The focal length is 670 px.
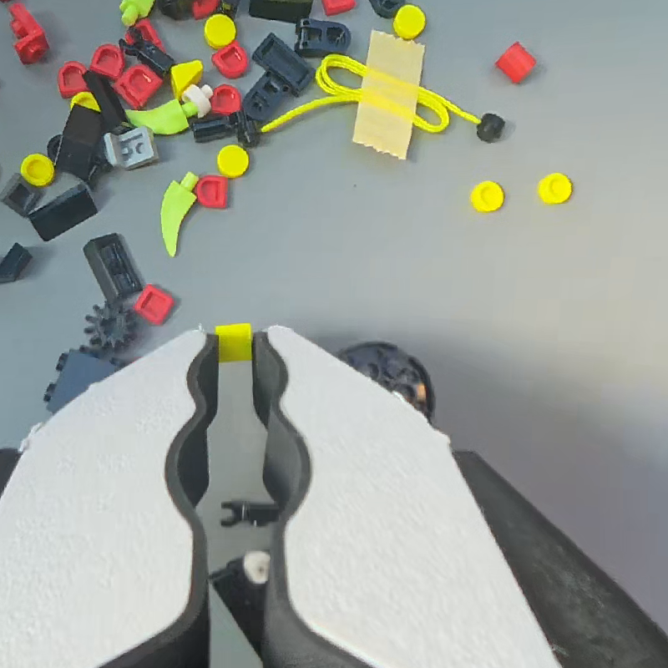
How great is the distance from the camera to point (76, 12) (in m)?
0.170

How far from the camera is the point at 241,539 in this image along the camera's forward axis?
16.8cm

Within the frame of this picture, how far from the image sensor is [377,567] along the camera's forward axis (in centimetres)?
7.7

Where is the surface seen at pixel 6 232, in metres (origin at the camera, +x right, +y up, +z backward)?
(-0.083, 0.025, -0.160)

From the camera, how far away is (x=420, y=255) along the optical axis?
189 mm

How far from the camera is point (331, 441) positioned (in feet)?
0.317

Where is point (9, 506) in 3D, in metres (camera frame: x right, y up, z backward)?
(-0.041, -0.022, -0.078)

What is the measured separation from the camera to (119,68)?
16.8 cm

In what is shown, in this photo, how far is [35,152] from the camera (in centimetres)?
16.4

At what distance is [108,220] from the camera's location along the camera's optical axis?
0.167m

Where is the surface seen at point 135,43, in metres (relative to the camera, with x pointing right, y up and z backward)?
(-0.051, 0.071, -0.167)

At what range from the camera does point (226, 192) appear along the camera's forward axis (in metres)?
0.176
